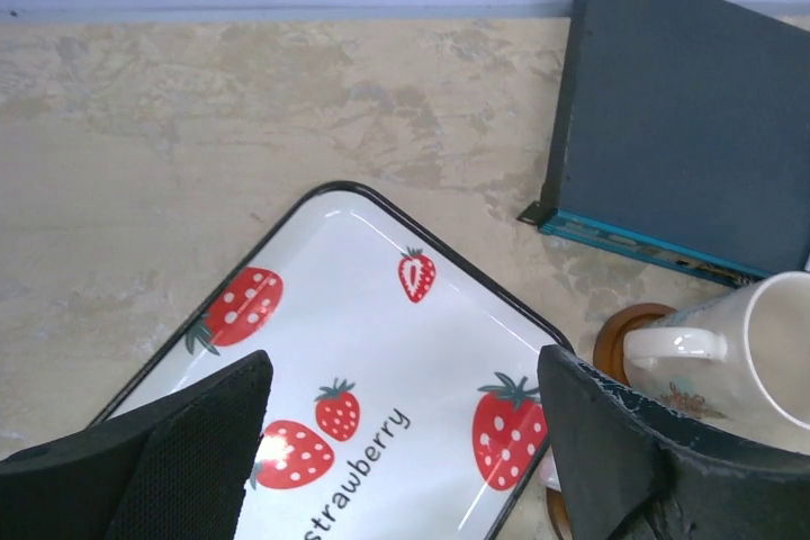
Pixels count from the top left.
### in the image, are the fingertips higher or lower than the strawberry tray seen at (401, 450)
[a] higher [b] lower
a

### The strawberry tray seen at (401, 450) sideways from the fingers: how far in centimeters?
Left by 1.6 centimeters

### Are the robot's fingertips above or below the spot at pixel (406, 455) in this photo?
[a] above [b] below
a

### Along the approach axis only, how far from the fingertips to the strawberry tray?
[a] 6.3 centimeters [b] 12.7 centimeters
a

